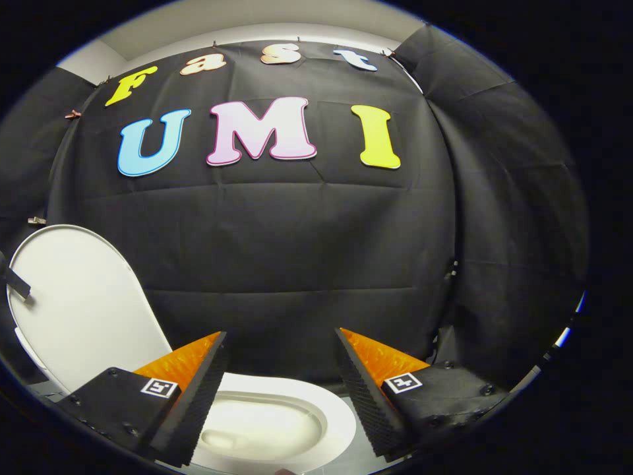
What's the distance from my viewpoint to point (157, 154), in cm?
55.7 cm
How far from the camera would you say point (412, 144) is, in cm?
72.0 cm
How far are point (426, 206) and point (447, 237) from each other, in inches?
6.6 in
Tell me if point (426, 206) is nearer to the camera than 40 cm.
no
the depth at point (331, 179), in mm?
669 mm
